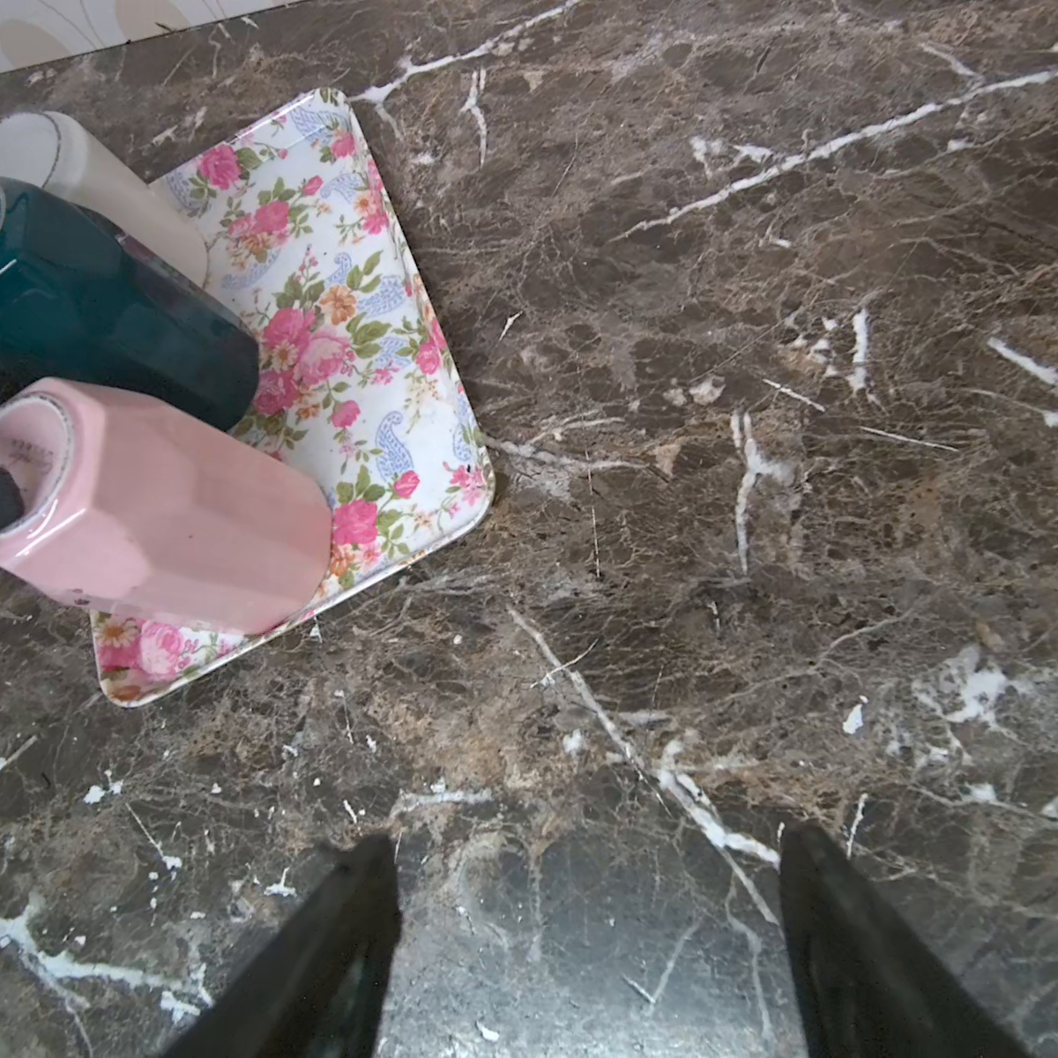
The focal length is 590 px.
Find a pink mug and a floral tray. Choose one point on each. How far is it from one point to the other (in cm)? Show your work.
Pink mug: at (173, 531), depth ≈ 21.7 cm
Floral tray: at (361, 413), depth ≈ 30.9 cm
Difference across the image ≈ 6.6 cm
Depth difference = 30.9 - 21.7 = 9.2 cm
Straight-line distance = √(difference across the image² + depth difference²) = √(6.6² + 9.2²) = 11.3 cm
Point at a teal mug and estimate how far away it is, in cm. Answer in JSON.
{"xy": [55, 299], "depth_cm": 24.1}
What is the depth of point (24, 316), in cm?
23.7
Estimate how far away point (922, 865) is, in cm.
21.6
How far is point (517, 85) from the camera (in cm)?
35.6
